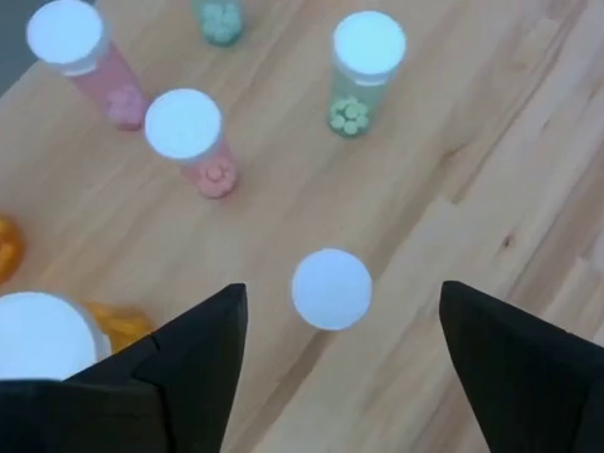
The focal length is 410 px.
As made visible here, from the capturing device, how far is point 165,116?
0.456 ft

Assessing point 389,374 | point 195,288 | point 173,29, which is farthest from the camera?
point 389,374

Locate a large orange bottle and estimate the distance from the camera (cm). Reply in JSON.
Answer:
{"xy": [19, 334], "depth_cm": 12.1}

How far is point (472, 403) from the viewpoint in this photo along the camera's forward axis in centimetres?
9.0

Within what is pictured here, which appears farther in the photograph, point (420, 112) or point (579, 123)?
point (579, 123)

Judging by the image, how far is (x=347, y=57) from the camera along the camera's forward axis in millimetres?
146

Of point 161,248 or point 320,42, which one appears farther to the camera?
point 320,42

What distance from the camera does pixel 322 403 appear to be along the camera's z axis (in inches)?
12.55

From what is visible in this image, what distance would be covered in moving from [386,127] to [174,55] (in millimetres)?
116

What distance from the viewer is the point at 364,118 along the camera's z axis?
19.9cm

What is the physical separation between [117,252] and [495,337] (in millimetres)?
168

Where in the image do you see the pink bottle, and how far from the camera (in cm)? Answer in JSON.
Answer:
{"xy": [332, 288], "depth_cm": 13.1}

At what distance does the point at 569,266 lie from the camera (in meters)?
0.34

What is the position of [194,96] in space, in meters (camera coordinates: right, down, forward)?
(-0.037, -0.045, 0.141)

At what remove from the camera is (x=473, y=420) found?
1.046 feet

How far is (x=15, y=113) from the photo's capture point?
20.2 cm

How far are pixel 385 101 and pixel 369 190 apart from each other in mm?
49

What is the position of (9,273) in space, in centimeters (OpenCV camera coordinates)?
(-13.4, 2.2, 18.6)

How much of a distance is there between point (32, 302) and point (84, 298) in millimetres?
68

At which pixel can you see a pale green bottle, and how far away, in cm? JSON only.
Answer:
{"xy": [368, 45], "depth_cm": 14.7}
